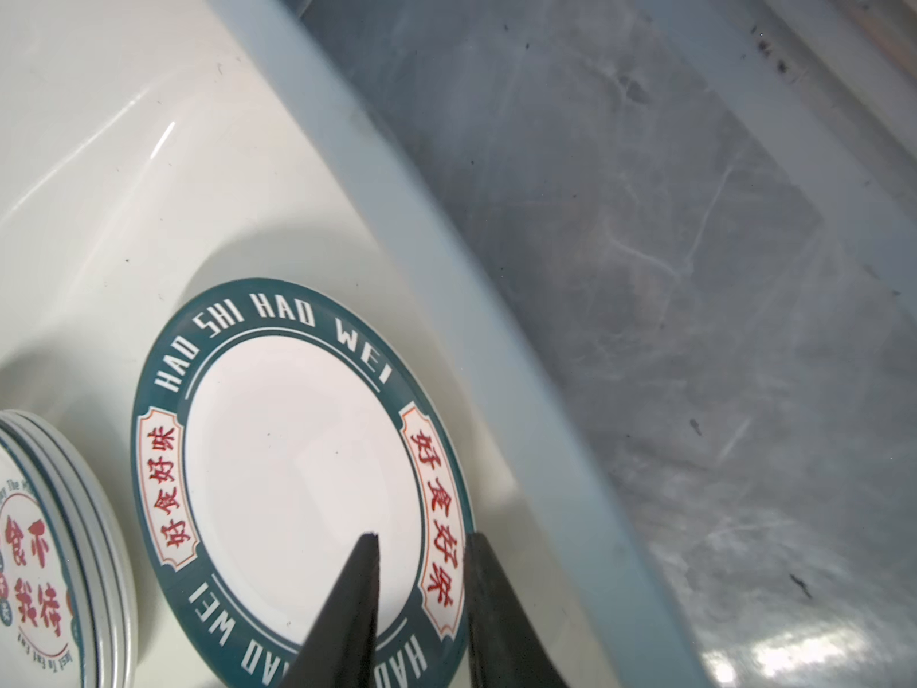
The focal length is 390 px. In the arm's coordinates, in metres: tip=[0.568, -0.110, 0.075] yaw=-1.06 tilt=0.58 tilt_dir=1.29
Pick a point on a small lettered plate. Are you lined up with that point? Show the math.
Small lettered plate: pixel (293, 450)
Where the gripper would land: (460, 492)
Gap right in the picture ~ -0.082 m
Gap up in the picture ~ -0.003 m
Picture right, in the arm's axes = (cos(yaw), sin(yaw)) = (cos(-1.06), sin(-1.06)) = (0.489, -0.872)
Picture up, in the arm's axes = (-sin(yaw), cos(yaw)) = (0.872, 0.489)
Move = gap right * picture right + gap up * picture up = -0.082 * (0.489, -0.872) + (-0.003) * (0.872, 0.489) = (-0.043, 0.070) m
Goal = tip + move = (0.568, -0.110) + (-0.043, 0.070) = (0.525, -0.040) m
Distance to move = sqrt((-0.043)**2 + 0.070**2) = 0.082 m
Lined up (within 0.02 m)? 0.082 >= 0.02, so no
